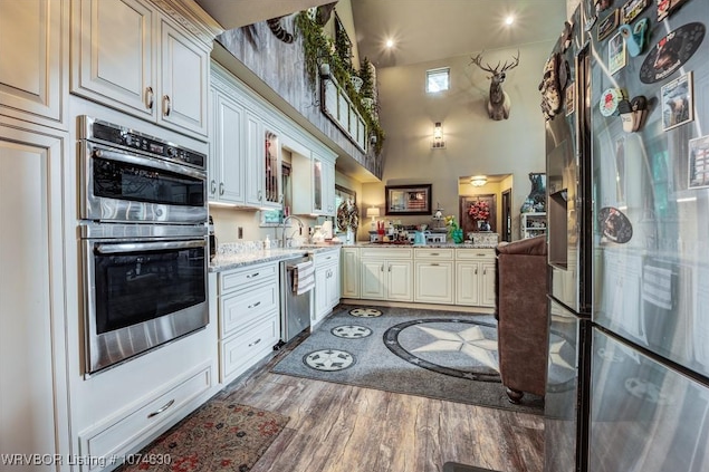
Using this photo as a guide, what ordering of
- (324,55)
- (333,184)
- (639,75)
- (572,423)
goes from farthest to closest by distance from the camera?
1. (333,184)
2. (324,55)
3. (572,423)
4. (639,75)

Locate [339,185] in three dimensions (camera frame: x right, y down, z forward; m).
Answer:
(-0.27, -0.94, 5.48)

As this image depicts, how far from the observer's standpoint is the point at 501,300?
1.92m

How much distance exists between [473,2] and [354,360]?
6.82 m

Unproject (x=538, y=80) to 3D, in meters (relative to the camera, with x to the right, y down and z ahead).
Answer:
(3.74, -3.15, 5.93)

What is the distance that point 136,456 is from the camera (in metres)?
1.43

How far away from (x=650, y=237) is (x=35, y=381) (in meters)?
1.99

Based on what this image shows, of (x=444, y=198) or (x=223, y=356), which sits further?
(x=444, y=198)

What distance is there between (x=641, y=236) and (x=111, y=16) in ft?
6.95

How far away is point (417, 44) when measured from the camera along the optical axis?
20.6 feet

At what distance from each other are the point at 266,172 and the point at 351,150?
2.05 m

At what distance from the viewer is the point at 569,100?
1.06 metres

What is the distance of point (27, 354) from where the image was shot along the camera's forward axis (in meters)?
1.05

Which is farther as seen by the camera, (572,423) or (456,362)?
(456,362)

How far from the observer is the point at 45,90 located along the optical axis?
3.57 feet

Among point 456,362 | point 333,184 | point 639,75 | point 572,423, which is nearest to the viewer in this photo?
point 639,75

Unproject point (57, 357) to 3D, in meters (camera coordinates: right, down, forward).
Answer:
(-1.14, 0.47, 1.13)

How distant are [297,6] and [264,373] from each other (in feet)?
8.26

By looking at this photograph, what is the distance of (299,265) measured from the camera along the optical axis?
2.84 metres

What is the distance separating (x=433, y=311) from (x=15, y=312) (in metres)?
3.84

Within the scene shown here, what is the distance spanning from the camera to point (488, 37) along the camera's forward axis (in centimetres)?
600

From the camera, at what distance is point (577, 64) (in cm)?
101

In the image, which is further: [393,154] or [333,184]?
[393,154]
